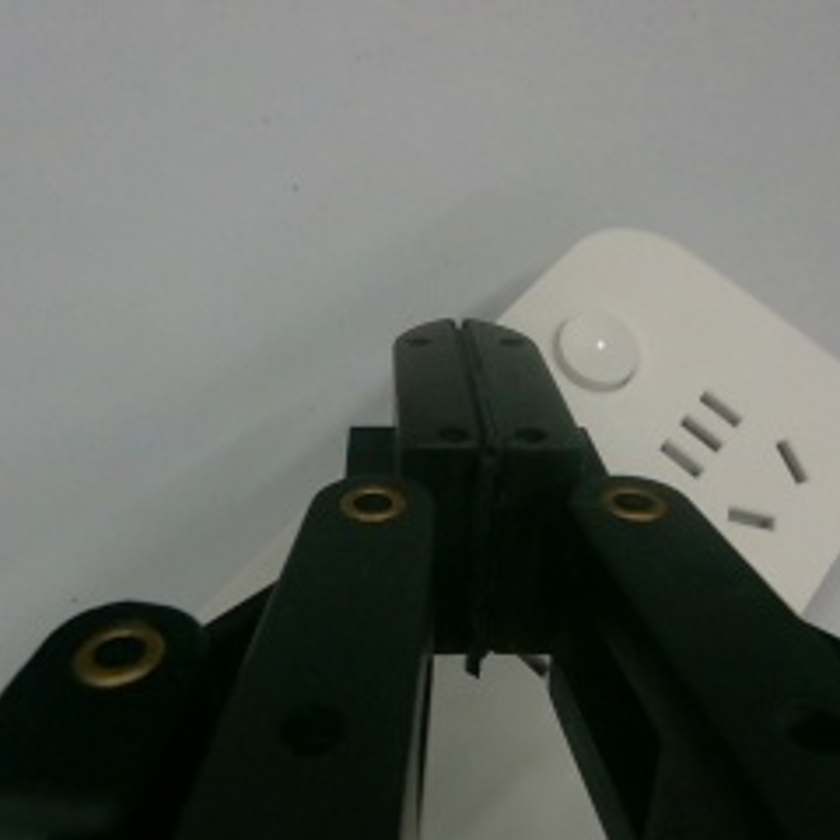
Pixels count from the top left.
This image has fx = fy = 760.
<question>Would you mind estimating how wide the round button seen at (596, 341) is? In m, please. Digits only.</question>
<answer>0.014</answer>
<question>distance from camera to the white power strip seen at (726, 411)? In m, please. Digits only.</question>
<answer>0.129</answer>
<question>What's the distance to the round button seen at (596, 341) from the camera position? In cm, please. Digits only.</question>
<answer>13.0</answer>
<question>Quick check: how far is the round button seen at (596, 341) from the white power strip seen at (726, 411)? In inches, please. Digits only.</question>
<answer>1.0</answer>
